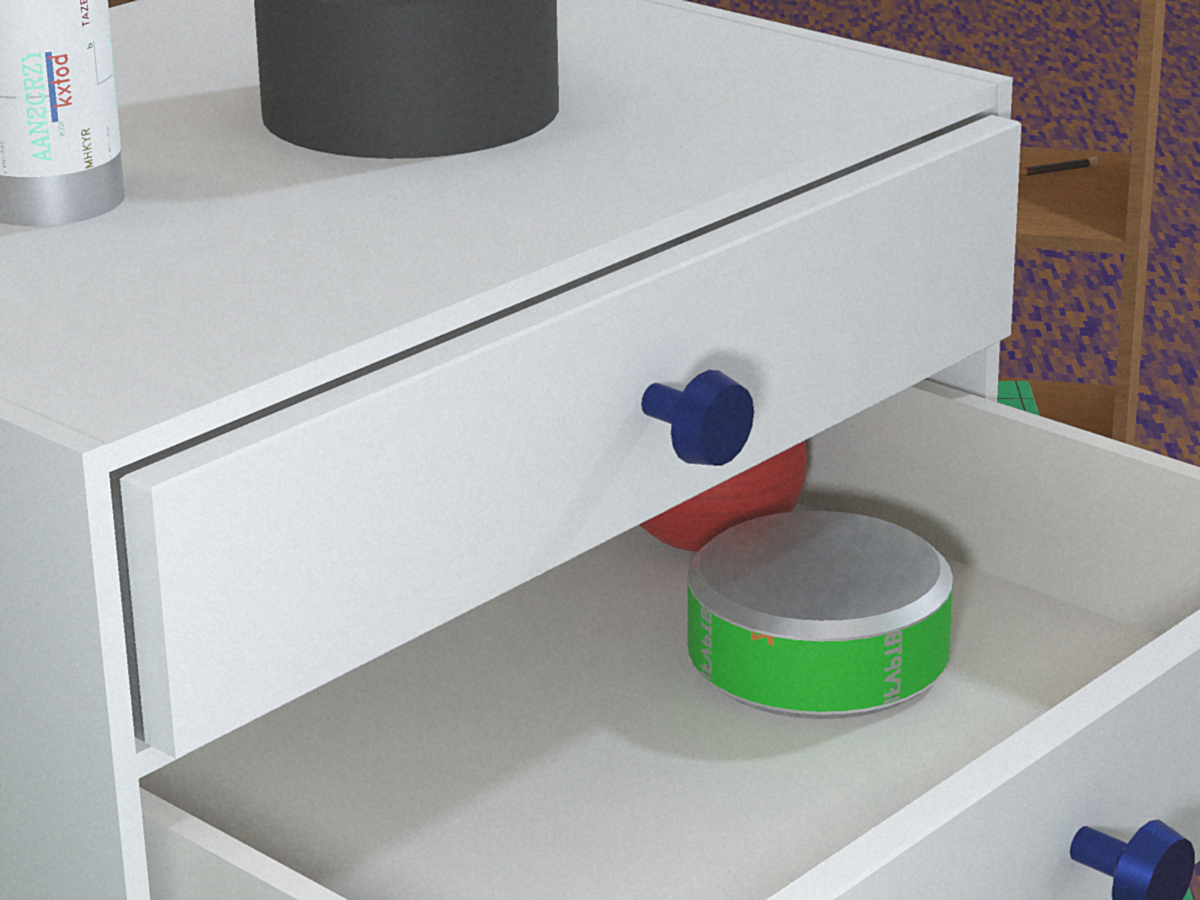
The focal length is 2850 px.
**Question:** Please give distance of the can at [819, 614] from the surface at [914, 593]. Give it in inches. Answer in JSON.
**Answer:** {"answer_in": 1.3}

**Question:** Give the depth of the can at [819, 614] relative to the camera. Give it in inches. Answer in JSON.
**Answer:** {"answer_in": 34.8}

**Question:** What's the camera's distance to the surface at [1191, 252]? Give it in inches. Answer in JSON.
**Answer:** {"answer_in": 150.0}

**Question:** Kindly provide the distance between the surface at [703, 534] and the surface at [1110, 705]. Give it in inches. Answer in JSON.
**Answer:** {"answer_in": 9.6}

